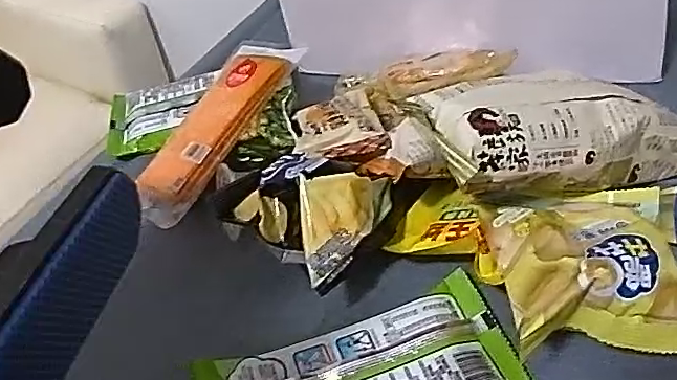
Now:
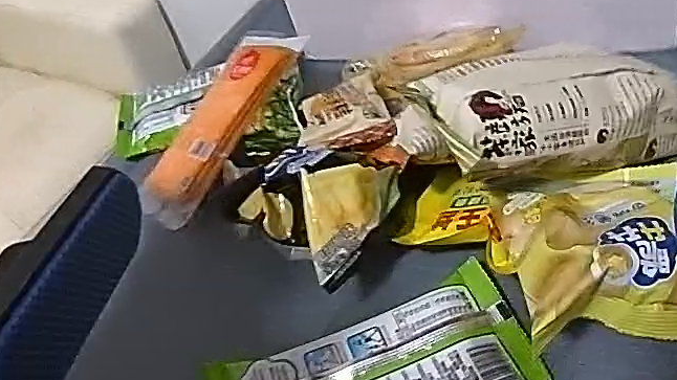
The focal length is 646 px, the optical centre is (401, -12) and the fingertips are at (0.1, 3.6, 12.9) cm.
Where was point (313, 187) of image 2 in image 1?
[310, 193]
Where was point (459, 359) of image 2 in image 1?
[445, 364]
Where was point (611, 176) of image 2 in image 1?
[595, 197]
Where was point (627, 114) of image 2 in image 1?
[614, 138]
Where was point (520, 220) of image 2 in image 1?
[509, 233]
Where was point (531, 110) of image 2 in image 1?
[526, 128]
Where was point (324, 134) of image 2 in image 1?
[320, 143]
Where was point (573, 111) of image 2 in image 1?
[564, 132]
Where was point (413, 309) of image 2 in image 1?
[401, 314]
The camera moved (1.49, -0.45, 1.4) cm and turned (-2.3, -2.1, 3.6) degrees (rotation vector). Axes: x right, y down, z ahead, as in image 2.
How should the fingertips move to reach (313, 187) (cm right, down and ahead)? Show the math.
Match in image 1: (310, 193)
Lens distortion: small
Corrected for the turn = (310, 193) rotated by (2.3, 2.1, -3.6) degrees = (347, 169)
Disparity in x = 347 - 313 = 34 px
Pixels from centre = 347 - 401 = -54 px
Depth = (focal length * move right - pixels from centre * move ahead) / disparity = (646 * 1.49 - (-54) * 1.4) / 34 = (962.54 - (-75.6)) / 34 = 1038.14 / 34 = 30.5 cm
Right of the camera ~ -4.3 cm
Down from the camera ~ 9.8 cm
From the fingertips = (right, down, depth) - fingertips = (-4.3, 9.8, 30.5) - (0.1, 3.6, 12.9) = (-4.4, 6.2, 17.6) cm
Between the fingers? no
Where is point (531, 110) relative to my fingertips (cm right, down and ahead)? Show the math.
Match in image 1: (526, 128)
Lens distortion: small
Corrected for the turn = (526, 128) rotated by (2.3, 2.1, -3.6) degrees = (557, 93)
Disparity in x = 557 - 531 = 26 px
Pixels from centre = 557 - 401 = 156 px
Depth = (focal length * move right - pixels from centre * move ahead) / disparity = (646 * 1.49 - 156 * 1.4) / 26 = (962.54 - 218.4) / 26 = 744.14 / 26 = 28.6 cm
Right of the camera ~ 6.0 cm
Down from the camera ~ 5.6 cm
From the fingertips = (right, down, depth) - fingertips = (6.0, 5.6, 28.6) - (0.1, 3.6, 12.9) = (5.9, 2.0, 15.7) cm
Between the fingers? no
